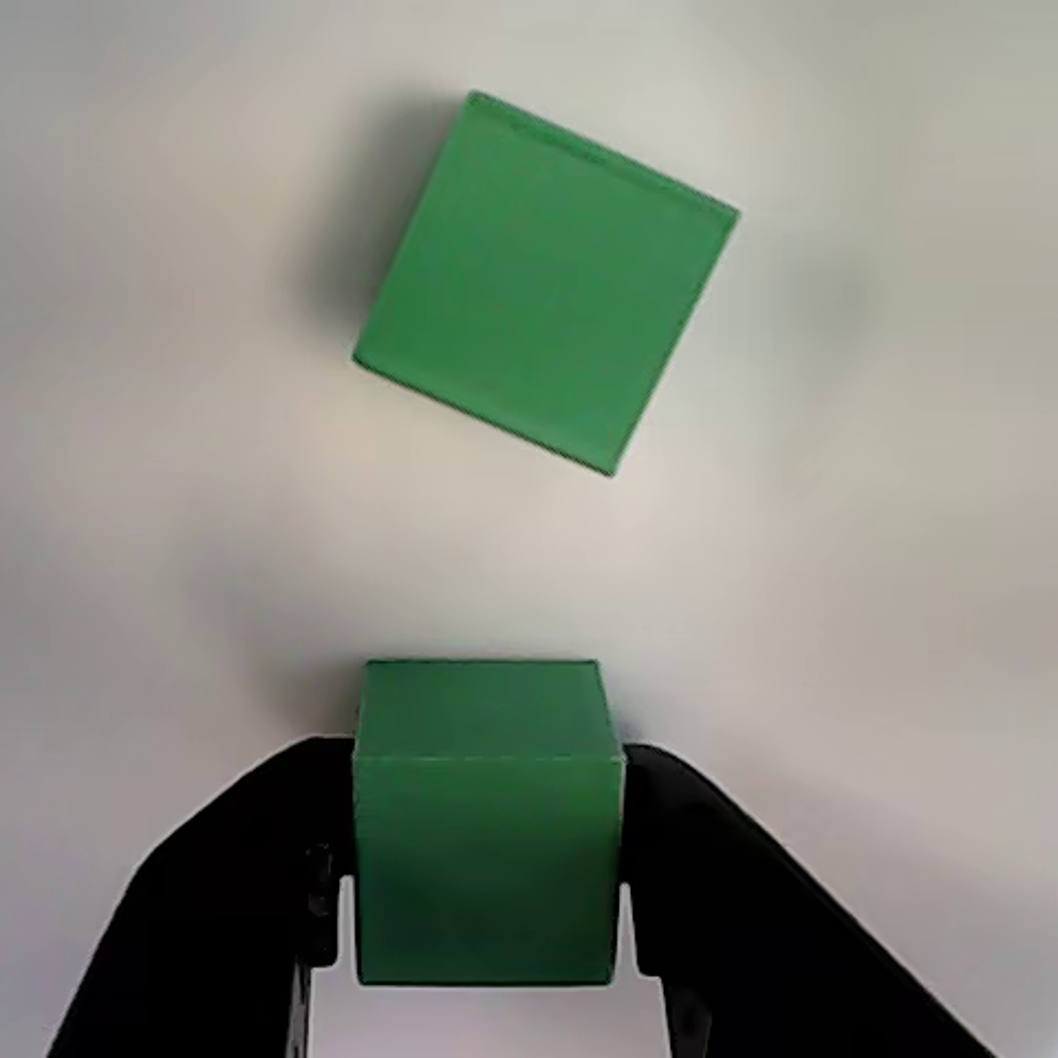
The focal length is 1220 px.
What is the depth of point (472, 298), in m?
0.09
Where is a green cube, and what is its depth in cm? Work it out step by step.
Position in the image: (488, 761)
Endpoints: (355, 824), (618, 824)
Size in the image = 618 - 355 = 263 px
True size ~ 2.2 cm
Depth = focal length * true size / size in the image = 1220 * 2.2 / 263 = 10.2 cm
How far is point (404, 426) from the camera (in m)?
0.11
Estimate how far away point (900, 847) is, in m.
0.12
